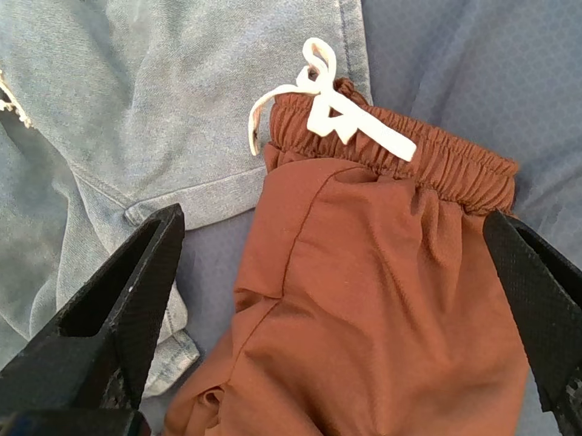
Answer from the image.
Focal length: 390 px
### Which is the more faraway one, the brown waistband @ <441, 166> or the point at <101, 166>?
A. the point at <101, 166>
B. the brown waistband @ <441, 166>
A.

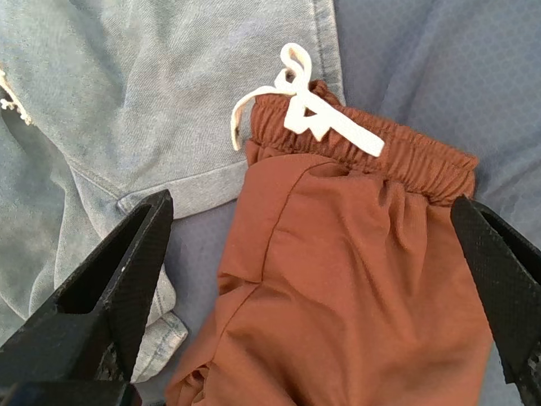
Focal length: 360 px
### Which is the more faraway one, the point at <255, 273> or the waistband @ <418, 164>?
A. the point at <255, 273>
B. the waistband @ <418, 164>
A.

